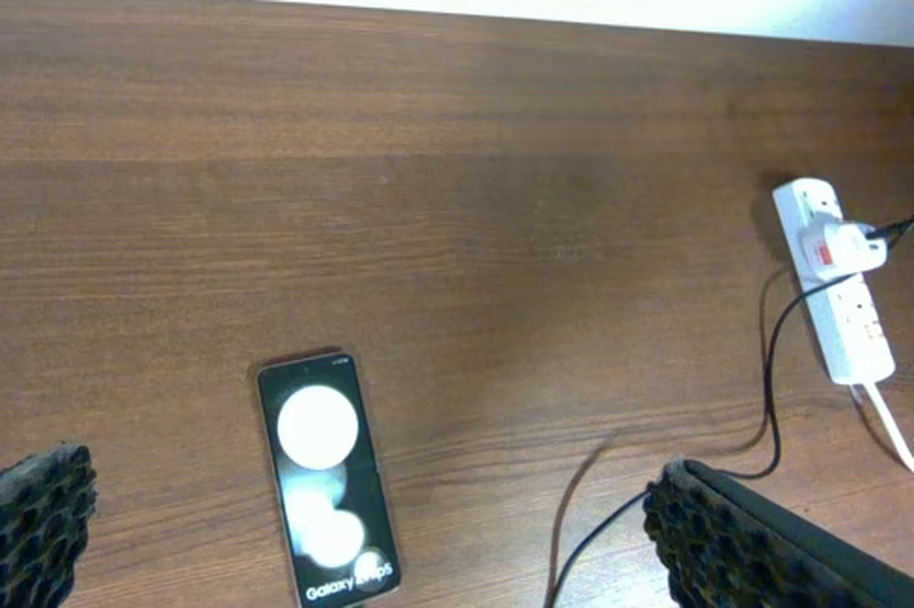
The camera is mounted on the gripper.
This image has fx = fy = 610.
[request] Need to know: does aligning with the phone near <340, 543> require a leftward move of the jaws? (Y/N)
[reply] Y
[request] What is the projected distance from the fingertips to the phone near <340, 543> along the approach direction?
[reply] around 21.6 cm
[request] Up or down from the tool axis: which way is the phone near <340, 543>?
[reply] down
